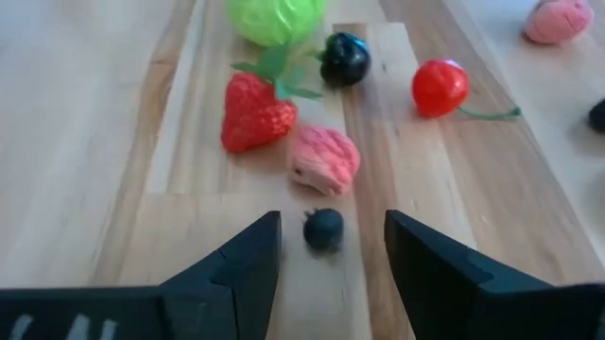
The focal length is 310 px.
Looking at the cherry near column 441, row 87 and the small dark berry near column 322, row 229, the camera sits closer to the small dark berry.
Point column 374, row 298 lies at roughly 0.105 m from the camera.
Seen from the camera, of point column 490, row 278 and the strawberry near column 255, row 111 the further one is the strawberry near column 255, row 111.
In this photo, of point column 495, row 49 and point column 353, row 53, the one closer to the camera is point column 353, row 53.
